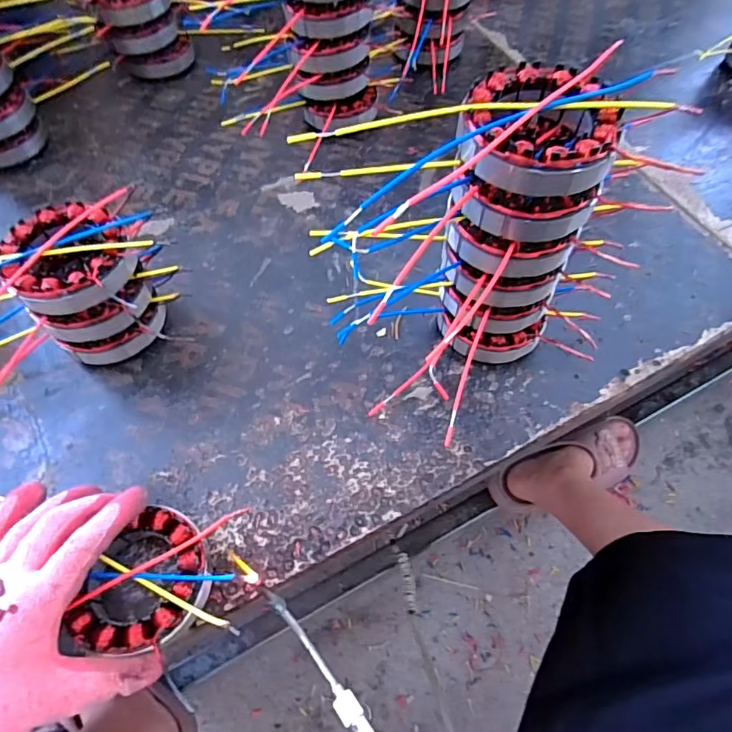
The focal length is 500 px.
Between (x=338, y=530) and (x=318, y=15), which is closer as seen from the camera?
(x=338, y=530)

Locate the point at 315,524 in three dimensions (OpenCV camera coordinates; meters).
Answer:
(-0.035, 0.112, 0.353)

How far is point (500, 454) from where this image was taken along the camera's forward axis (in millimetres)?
379

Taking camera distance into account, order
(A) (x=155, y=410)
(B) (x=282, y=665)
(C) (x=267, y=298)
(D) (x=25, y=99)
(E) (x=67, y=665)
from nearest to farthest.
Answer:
(E) (x=67, y=665) → (A) (x=155, y=410) → (C) (x=267, y=298) → (D) (x=25, y=99) → (B) (x=282, y=665)

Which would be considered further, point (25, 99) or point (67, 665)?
point (25, 99)

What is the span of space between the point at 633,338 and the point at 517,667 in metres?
0.614

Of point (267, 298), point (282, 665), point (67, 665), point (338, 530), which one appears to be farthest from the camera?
point (282, 665)

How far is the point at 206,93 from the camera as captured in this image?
61.4cm

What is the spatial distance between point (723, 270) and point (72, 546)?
0.560 meters

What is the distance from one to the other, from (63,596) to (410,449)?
23.4cm

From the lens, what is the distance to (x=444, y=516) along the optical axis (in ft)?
2.435

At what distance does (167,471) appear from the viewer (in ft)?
1.228

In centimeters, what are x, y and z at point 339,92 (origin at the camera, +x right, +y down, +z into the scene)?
(-2.8, -29.2, 54.8)

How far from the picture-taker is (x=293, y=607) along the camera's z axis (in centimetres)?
69.5

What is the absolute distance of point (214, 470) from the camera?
376 mm

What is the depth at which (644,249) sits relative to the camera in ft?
1.574

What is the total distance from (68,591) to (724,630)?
1.634 feet

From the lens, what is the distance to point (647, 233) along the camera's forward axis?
0.489 m

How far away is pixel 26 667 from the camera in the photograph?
25.0 centimetres

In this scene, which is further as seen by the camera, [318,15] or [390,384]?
[318,15]

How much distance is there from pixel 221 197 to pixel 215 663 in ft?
1.918

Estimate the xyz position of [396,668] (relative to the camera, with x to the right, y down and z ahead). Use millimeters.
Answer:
(47, 476, 782)

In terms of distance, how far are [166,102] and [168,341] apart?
34.3cm
